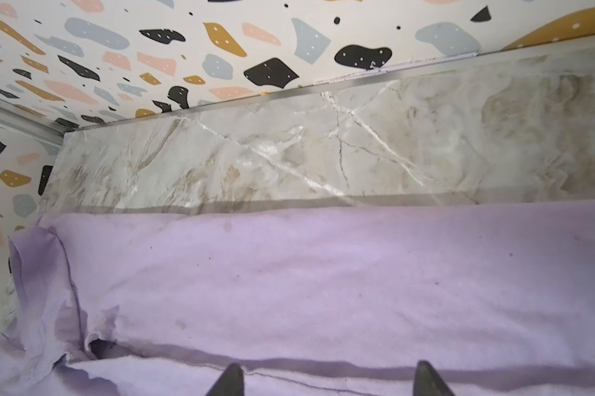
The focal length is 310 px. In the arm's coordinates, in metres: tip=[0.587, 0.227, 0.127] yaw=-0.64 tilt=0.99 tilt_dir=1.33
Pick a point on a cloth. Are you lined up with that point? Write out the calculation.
Cloth: pixel (538, 296)
Going straight down, the gripper lands at: (416, 363)
Error right in the image ≈ 0.064 m
Error up in the image ≈ 0.029 m
Image right, in the arm's axes = (cos(yaw), sin(yaw)) = (cos(-0.64), sin(-0.64)) = (0.802, -0.597)
Image up, in the arm's axes = (-sin(yaw), cos(yaw)) = (0.597, 0.802)
Move = error right × image right + error up × image up = 0.064 × (0.802, -0.597) + 0.029 × (0.597, 0.802) = (0.069, -0.015) m
New position = tip + move = (0.587, 0.227) + (0.069, -0.015) = (0.656, 0.212) m
Distance to move = √(0.069² + (-0.015)²) = 0.071 m
Lined up (within 0.02 m)? 0.071 ≥ 0.02, so no
